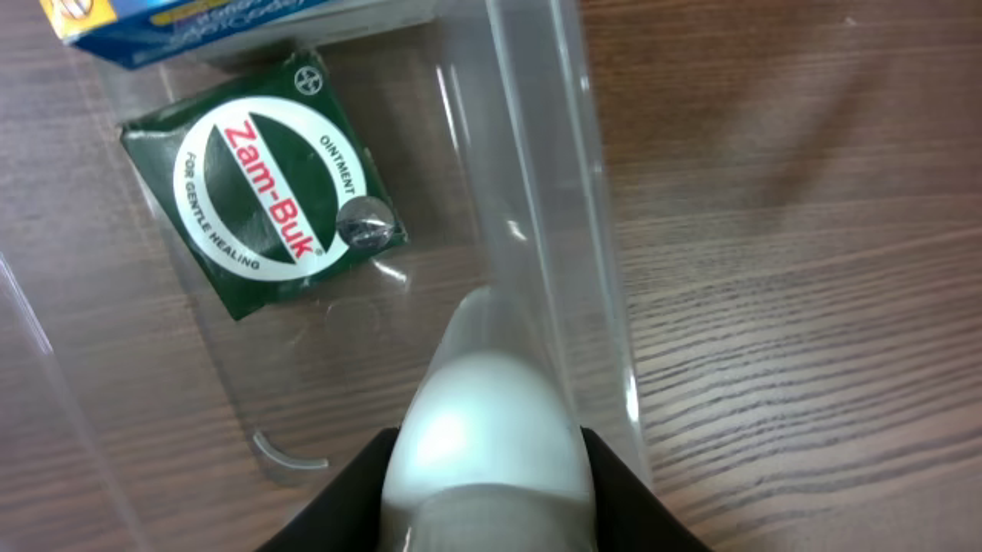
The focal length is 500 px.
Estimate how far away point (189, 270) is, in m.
0.178
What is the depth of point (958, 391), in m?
0.279
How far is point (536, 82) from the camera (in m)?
0.194
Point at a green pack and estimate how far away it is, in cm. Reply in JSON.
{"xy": [253, 161], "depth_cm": 14.9}
